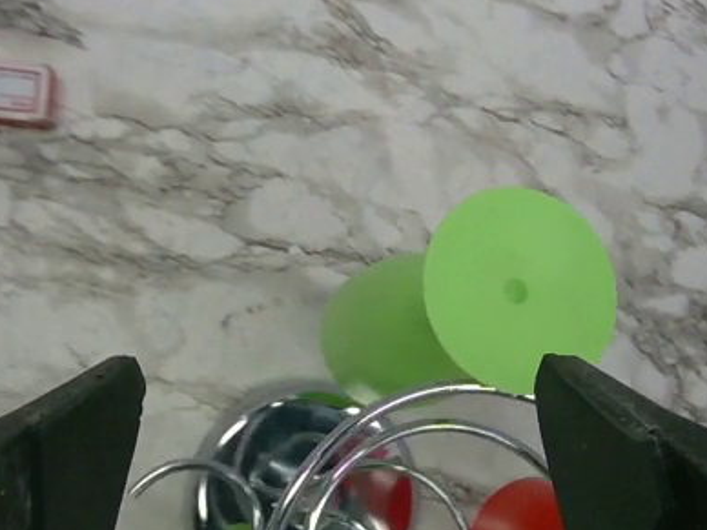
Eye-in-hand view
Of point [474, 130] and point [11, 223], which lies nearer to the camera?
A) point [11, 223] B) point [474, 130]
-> A
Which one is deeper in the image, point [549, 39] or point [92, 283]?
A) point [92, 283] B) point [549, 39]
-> B
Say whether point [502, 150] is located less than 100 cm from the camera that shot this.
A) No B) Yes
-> B
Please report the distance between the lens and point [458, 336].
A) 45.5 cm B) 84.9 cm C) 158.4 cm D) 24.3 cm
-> D
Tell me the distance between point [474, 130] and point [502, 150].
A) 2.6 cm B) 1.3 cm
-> A
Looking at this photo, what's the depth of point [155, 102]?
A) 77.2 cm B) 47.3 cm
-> B
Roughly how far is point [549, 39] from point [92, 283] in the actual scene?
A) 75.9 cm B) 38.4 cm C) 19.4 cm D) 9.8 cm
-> B
